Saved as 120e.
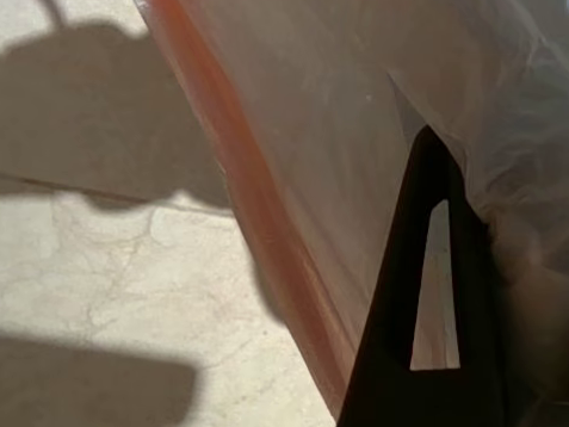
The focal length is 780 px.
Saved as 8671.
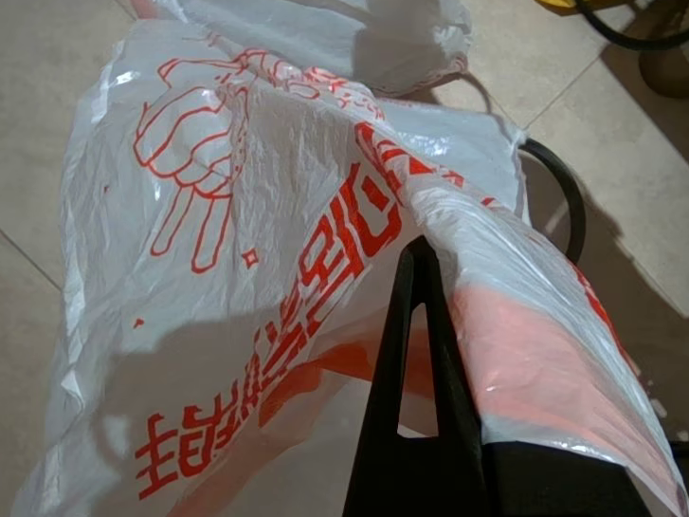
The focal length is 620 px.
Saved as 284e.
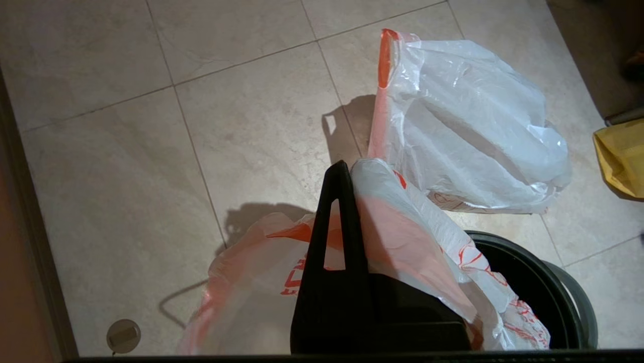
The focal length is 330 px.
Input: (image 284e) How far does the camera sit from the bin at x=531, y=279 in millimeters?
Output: 422
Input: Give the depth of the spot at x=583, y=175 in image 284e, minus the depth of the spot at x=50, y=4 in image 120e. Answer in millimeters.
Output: 256
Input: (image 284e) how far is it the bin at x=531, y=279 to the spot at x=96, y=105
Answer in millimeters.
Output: 801
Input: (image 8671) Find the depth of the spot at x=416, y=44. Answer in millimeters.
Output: 754
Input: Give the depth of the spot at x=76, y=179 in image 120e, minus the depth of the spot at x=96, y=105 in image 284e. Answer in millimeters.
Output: -198
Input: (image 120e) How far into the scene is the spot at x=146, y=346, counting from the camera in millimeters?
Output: 479
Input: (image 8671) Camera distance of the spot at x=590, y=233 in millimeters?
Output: 898
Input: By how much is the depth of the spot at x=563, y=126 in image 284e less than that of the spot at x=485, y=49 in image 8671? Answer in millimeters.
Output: 216
